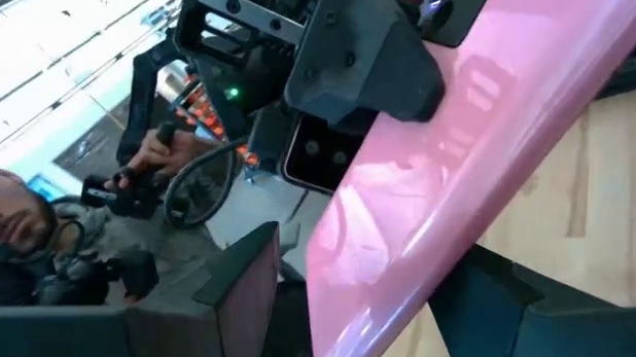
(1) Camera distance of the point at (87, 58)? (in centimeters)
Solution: 336.3 cm
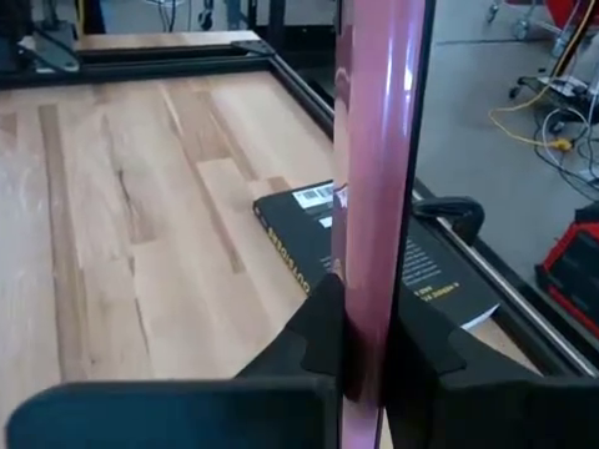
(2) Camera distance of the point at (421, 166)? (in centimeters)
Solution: 207.6 cm
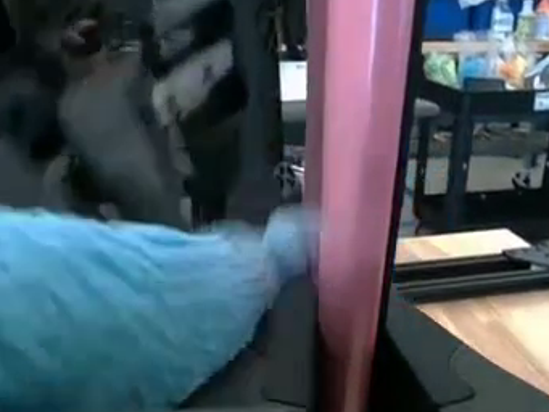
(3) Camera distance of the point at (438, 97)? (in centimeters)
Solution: 234.3 cm
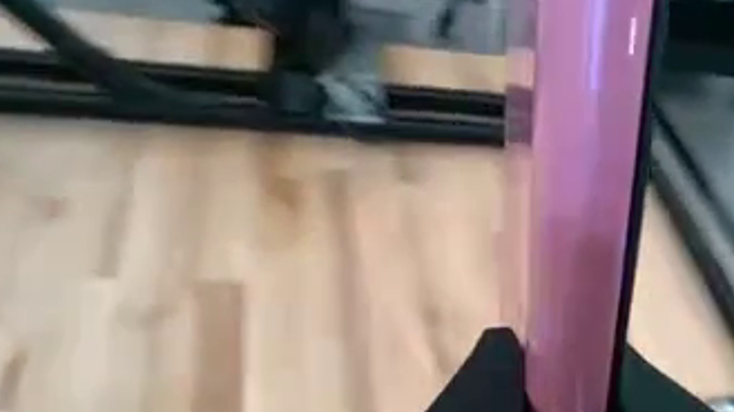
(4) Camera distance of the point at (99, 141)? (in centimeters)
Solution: 66.6 cm
